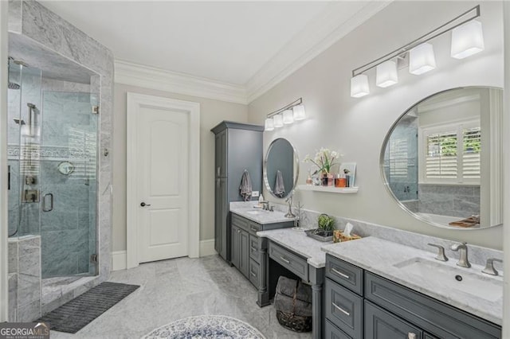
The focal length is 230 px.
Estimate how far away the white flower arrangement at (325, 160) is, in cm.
231.4
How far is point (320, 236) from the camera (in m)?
2.17
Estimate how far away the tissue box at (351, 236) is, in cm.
197.6
